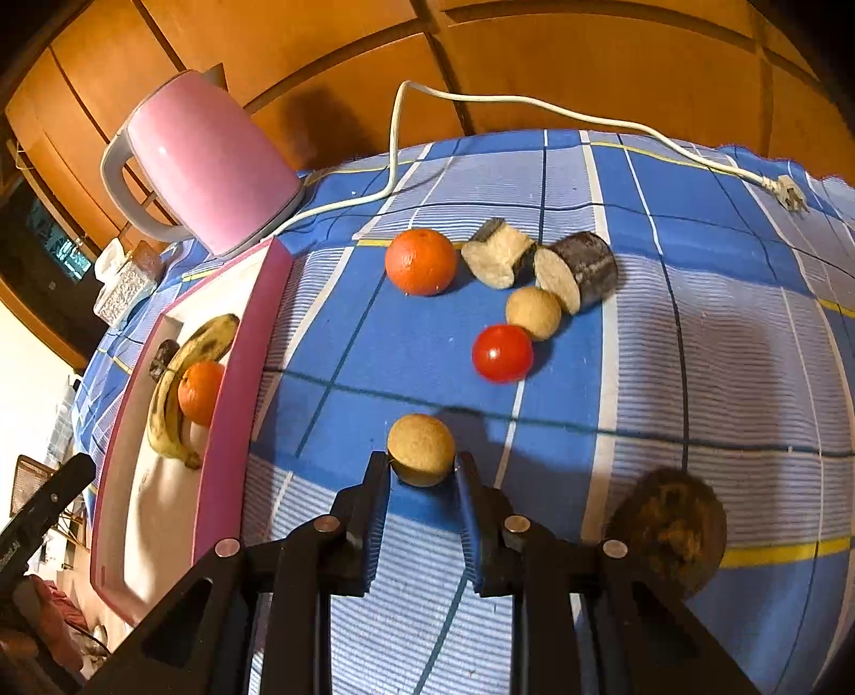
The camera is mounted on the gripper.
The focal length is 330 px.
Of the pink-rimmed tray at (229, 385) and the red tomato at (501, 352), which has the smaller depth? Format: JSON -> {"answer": "red tomato"}
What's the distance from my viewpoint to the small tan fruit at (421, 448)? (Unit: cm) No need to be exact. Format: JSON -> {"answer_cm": 11}
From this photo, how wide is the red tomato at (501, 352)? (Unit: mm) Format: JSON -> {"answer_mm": 26}
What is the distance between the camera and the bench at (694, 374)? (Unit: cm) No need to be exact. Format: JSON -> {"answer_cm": 11}
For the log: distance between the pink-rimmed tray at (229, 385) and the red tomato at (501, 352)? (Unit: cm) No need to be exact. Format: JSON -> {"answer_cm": 14}
